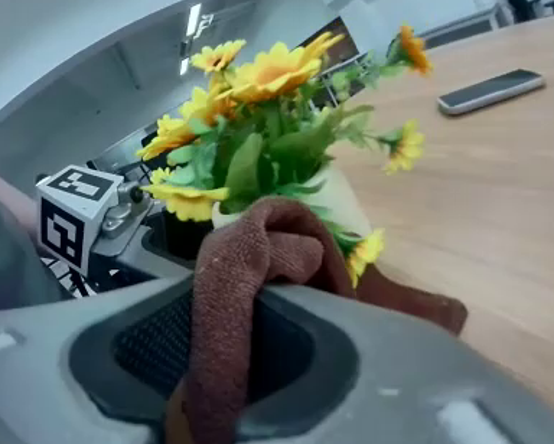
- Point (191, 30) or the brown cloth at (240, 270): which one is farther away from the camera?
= point (191, 30)
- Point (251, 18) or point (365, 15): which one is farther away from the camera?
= point (251, 18)
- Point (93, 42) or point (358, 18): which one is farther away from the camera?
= point (358, 18)
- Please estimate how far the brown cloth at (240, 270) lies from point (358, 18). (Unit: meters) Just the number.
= 3.66
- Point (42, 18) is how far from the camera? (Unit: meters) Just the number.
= 0.62
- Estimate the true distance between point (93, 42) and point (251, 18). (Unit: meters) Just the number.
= 3.93
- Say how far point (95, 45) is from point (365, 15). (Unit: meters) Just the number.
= 3.30
